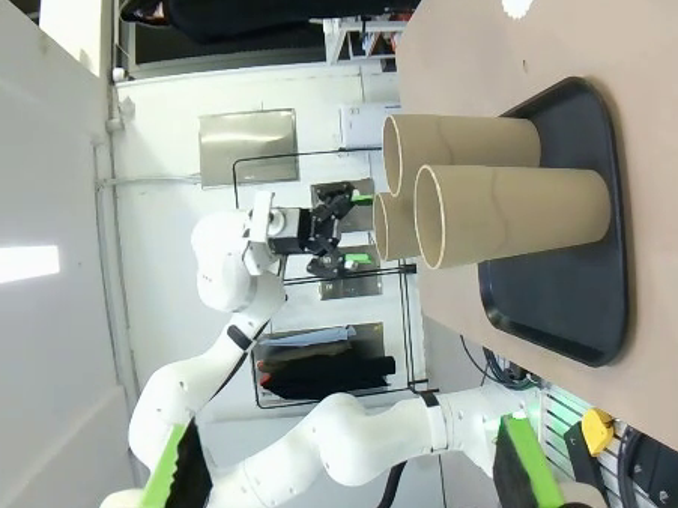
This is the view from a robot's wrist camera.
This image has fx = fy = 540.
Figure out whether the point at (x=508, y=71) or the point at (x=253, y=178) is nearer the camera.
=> point at (x=508, y=71)
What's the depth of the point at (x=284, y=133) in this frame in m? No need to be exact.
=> 4.6
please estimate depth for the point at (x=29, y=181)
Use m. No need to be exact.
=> 3.0
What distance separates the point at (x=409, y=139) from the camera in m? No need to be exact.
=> 0.5
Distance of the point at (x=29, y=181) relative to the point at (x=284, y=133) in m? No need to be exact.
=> 2.2
